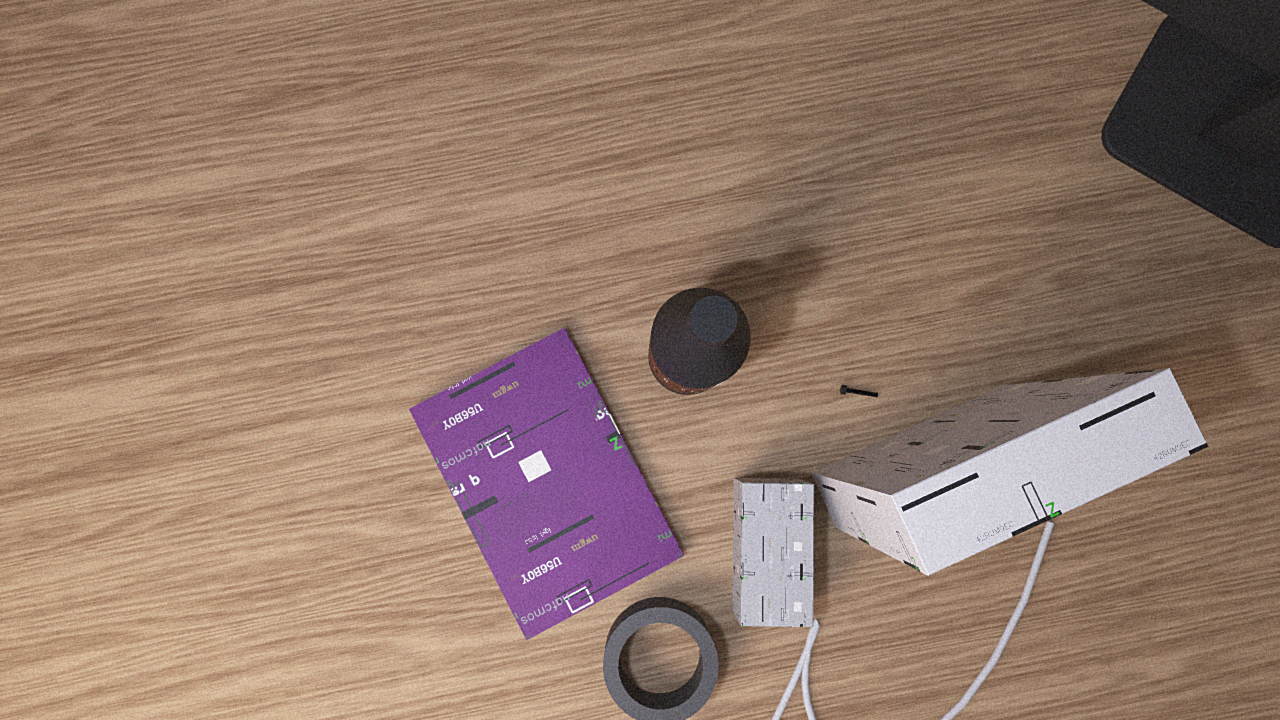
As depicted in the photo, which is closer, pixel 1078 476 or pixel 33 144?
pixel 1078 476

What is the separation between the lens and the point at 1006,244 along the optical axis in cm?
86.5

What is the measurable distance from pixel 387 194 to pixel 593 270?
216mm

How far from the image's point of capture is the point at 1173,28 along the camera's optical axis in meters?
0.870

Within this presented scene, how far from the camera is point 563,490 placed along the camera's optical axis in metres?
0.829

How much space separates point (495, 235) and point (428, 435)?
0.670 feet

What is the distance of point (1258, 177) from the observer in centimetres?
86.0

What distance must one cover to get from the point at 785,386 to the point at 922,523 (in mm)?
292

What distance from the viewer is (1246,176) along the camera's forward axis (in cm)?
86.0

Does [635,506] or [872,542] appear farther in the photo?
[635,506]

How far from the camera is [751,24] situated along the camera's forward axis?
880 millimetres

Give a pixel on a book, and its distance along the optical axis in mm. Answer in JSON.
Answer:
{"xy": [546, 483], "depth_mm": 830}

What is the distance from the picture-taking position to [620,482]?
0.830m

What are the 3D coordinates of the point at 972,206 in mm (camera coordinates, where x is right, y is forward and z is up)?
(327, 867, 151)

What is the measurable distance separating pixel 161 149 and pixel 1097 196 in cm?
92.3

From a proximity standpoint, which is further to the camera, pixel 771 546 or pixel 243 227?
pixel 243 227

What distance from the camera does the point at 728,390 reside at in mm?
854

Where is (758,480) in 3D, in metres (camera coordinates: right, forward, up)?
(0.109, 0.811, -0.111)
